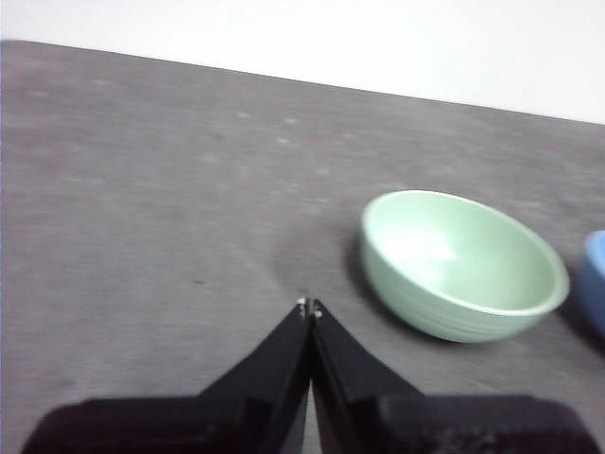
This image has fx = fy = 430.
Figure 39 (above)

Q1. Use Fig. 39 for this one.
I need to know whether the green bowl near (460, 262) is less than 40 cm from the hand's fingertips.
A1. Yes.

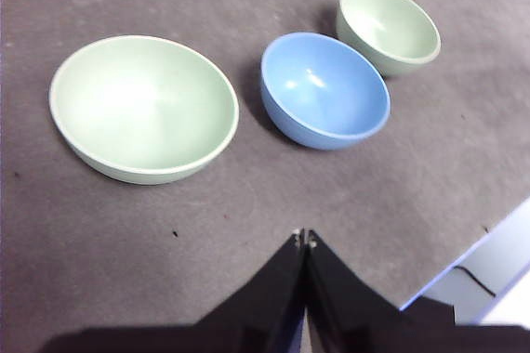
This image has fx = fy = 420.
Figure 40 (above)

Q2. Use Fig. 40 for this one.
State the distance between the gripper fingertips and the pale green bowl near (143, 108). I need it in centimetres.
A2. 30.1

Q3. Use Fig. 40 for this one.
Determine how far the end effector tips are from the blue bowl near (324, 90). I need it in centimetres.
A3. 36.2

